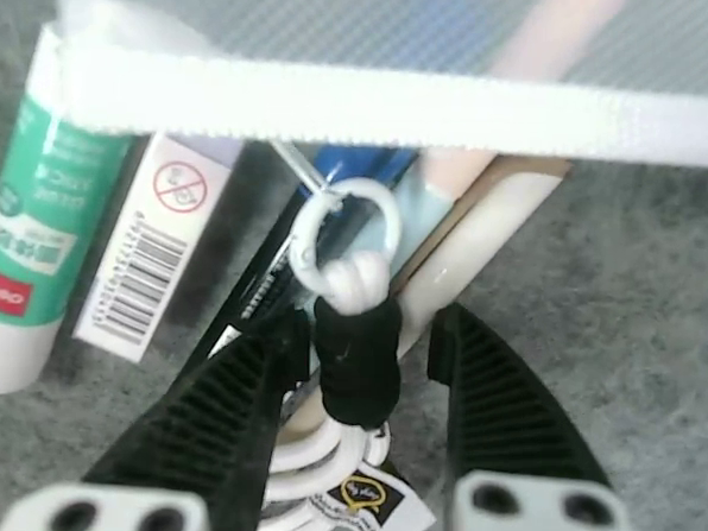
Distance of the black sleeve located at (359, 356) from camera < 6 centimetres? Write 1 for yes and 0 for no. 0
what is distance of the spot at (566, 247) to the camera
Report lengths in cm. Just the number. 11
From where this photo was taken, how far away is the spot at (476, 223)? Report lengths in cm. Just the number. 11
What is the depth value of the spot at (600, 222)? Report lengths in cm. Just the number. 11
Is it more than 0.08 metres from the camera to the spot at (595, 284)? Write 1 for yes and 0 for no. 1
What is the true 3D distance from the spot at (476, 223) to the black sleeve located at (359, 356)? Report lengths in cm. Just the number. 4
